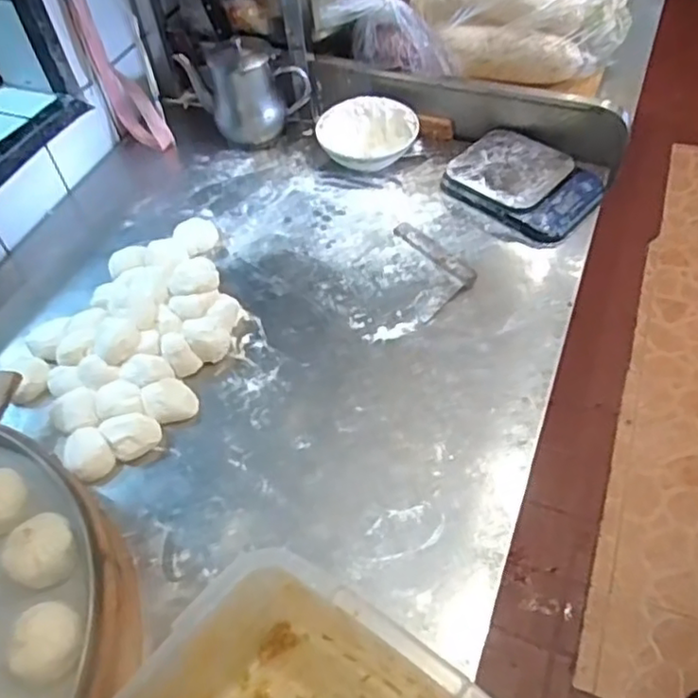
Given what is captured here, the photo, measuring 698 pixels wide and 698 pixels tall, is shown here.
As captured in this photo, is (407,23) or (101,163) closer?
(407,23)

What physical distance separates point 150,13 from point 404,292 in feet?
2.204

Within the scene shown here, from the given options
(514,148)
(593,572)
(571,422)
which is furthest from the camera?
(571,422)

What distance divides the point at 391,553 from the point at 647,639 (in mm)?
941

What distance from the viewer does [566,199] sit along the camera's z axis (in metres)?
0.939

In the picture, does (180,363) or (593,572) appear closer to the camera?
(180,363)

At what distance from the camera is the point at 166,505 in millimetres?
720

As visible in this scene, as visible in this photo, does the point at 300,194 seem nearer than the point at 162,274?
No

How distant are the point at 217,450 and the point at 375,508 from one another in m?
0.197

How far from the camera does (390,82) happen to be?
107.5 cm

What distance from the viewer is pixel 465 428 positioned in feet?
2.454

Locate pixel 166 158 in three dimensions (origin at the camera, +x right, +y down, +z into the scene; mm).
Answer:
(-311, -326, 1119)

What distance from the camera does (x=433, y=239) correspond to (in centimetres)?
91.9

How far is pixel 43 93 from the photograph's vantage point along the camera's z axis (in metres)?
1.024

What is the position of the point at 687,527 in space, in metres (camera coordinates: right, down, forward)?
(0.743, 0.392, 1.439)

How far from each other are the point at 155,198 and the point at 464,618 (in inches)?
30.85

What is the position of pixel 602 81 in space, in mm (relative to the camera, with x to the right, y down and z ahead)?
(451, -474, 1163)

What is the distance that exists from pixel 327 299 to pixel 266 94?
40.3 centimetres

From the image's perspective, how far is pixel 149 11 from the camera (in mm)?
1090

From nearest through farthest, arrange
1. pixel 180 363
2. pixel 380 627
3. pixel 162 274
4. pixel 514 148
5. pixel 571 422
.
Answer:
pixel 380 627 < pixel 180 363 < pixel 162 274 < pixel 514 148 < pixel 571 422

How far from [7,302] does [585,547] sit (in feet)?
4.042

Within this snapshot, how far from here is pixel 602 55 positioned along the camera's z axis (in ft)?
3.880

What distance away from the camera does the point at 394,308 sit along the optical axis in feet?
2.820
